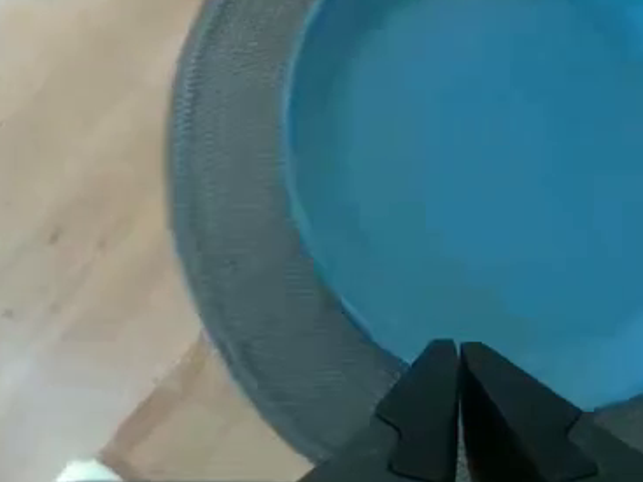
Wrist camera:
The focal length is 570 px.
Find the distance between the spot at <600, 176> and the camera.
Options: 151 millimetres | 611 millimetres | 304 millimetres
304 millimetres
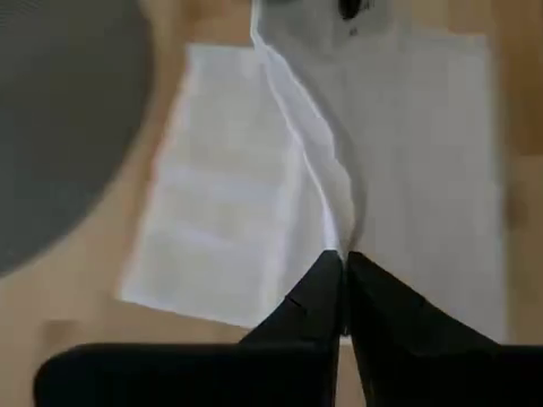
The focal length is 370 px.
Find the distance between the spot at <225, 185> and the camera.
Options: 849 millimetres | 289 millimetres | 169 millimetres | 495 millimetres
289 millimetres
